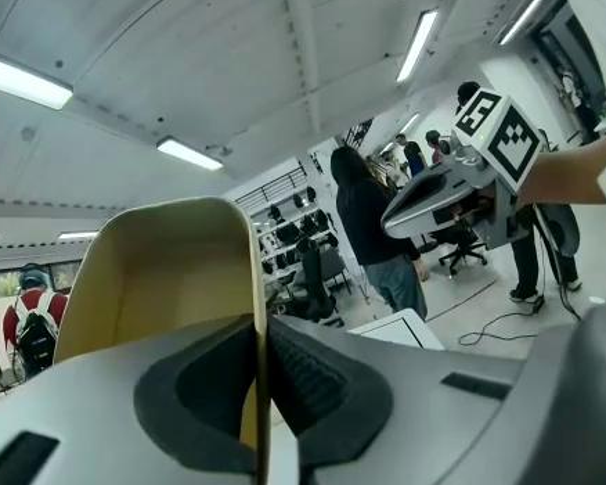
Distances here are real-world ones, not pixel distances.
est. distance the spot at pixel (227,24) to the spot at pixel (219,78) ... 59.9 cm
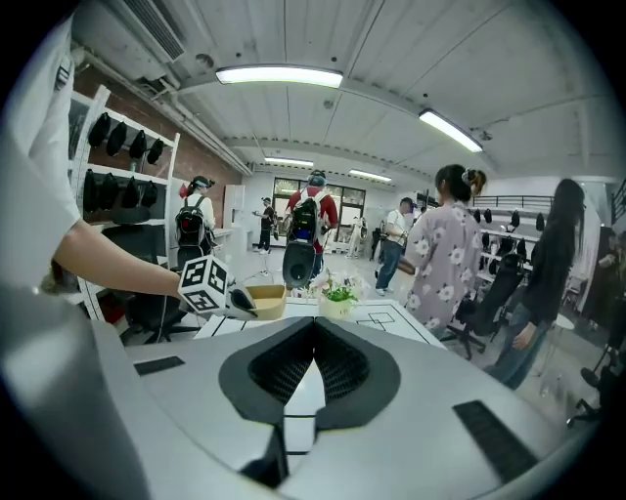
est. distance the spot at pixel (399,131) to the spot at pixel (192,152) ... 394.5 cm
